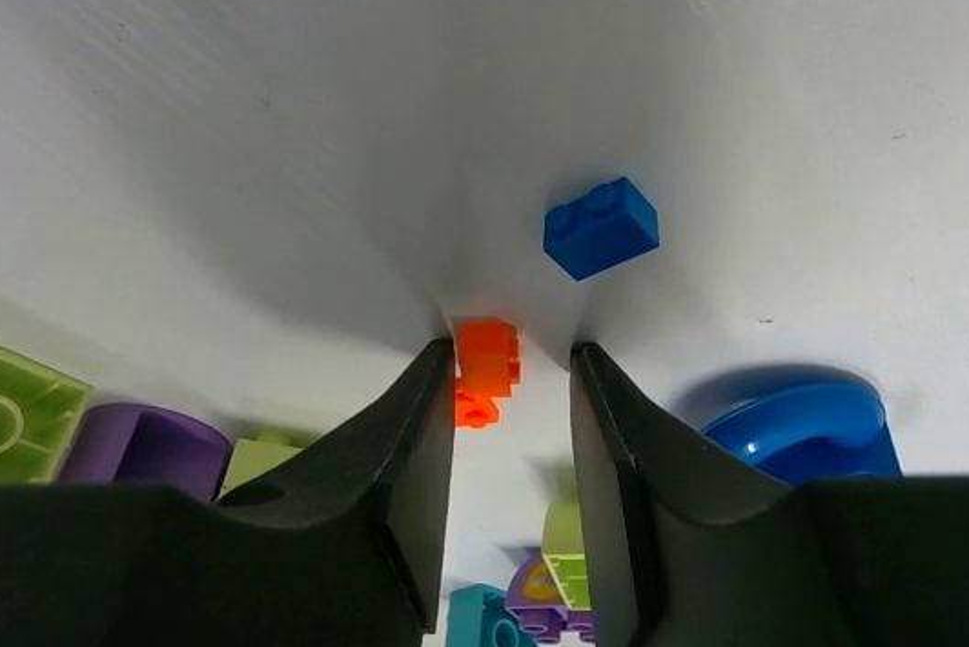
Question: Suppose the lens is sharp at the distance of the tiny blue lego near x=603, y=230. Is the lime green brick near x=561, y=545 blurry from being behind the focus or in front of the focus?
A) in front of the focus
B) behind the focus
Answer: B

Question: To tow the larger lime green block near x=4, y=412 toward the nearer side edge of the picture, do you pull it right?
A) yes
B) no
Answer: B

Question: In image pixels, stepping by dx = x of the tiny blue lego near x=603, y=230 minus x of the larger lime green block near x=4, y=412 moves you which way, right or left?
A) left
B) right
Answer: B

